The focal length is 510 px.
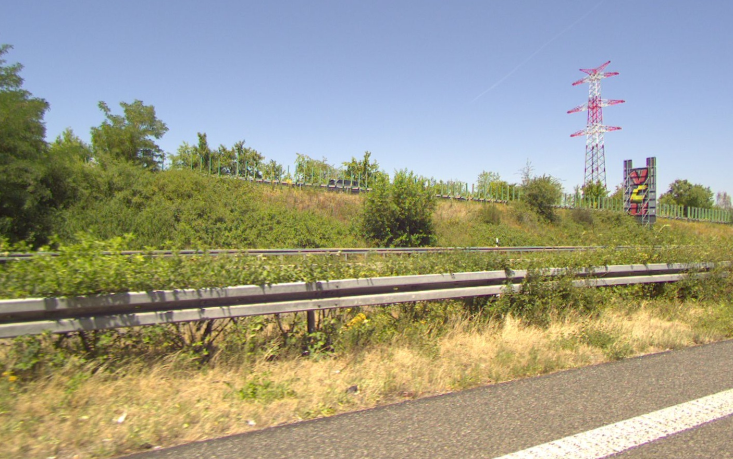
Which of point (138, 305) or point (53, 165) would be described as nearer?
point (138, 305)

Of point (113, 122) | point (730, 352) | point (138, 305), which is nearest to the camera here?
point (138, 305)

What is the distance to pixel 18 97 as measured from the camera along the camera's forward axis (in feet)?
79.6

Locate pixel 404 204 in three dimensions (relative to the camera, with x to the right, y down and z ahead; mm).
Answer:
(2310, -1540, 32849)

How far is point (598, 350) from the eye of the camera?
6165mm

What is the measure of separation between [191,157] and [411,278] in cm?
3977

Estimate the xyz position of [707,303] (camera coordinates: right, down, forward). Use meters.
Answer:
(5.74, 1.19, 9.32)

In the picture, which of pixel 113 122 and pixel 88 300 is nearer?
pixel 88 300

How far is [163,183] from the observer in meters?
29.5

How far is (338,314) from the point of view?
7.07 m

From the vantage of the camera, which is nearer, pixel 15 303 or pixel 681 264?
pixel 15 303

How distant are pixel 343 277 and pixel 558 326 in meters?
3.42

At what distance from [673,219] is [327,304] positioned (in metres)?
62.0

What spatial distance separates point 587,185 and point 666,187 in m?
17.2

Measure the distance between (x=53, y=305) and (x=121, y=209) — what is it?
75.5ft

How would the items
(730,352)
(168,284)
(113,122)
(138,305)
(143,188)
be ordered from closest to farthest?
(138,305) → (168,284) → (730,352) → (143,188) → (113,122)

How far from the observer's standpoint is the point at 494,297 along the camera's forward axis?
710 cm

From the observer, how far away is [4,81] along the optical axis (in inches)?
1121

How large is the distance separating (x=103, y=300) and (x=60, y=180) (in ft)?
78.9

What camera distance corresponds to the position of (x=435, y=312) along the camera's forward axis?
6.61 meters

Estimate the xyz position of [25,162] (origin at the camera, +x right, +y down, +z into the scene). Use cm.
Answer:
(-1477, -278, 2089)

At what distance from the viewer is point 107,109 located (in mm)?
31233

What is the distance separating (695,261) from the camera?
10.4m
